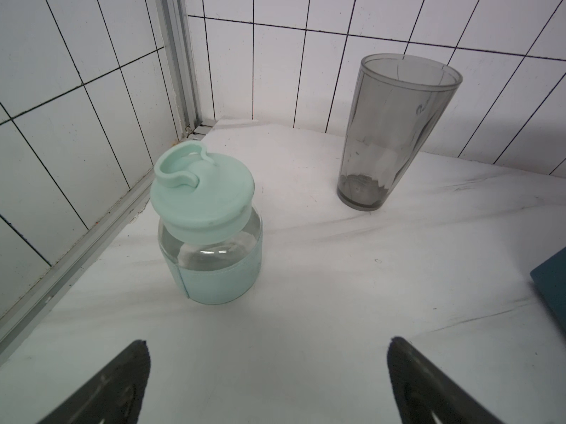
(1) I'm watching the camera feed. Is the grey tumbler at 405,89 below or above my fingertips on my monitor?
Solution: Above
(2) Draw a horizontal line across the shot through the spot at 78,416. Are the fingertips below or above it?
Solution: Above
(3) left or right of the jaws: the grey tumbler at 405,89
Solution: Right
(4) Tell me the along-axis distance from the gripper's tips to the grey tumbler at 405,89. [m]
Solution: 0.140 m
